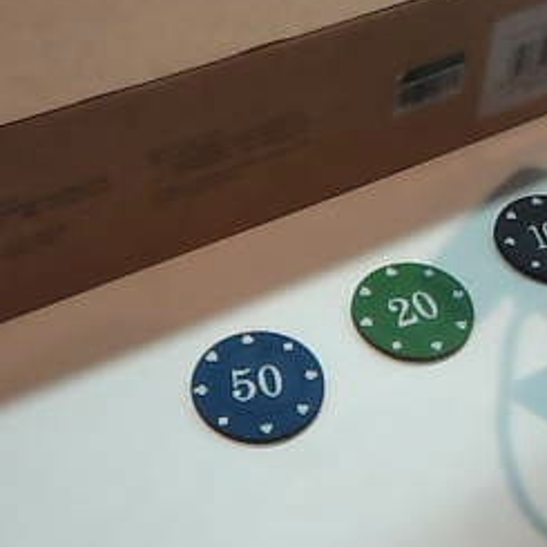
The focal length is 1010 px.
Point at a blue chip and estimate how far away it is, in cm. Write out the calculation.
Location: (255, 385)
Opposite edges: (190, 387), (322, 387)
Apparent span = 322 − 190 = 132 px
Real span ≈ 3.8 cm
Distance = focal length × real span / apparent span = 1010 × 3.8 / 132 = 29.1 cm
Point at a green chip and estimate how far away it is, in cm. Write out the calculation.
Location: (414, 315)
Opposite edges: (351, 312), (472, 312)
Apparent span = 472 − 351 = 121 px
Real span ≈ 3.8 cm
Distance = focal length × real span / apparent span = 1010 × 3.8 / 121 = 31.7 cm
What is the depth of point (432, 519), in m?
0.273
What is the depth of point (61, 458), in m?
0.273
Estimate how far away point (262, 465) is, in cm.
27.8
